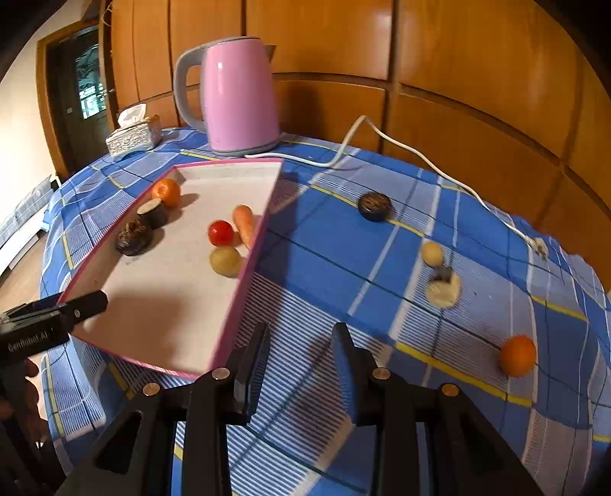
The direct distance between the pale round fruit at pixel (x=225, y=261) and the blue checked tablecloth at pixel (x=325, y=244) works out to 10.3 centimetres.
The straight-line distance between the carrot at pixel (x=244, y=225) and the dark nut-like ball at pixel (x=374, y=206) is 15.0 centimetres.
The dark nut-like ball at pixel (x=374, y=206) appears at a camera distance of 26.1 centimetres.
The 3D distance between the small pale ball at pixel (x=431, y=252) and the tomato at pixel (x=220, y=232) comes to 21.2 centimetres.
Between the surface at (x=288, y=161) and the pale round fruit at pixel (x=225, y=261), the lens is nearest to the pale round fruit at pixel (x=225, y=261).
